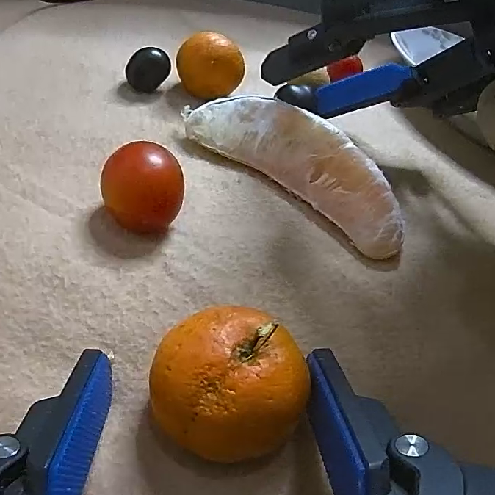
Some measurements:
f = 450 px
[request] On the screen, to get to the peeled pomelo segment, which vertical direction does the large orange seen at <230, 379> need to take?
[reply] up
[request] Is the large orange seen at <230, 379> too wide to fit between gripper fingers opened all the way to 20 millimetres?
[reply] yes
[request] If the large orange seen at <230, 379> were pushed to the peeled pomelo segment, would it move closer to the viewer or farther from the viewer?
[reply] farther
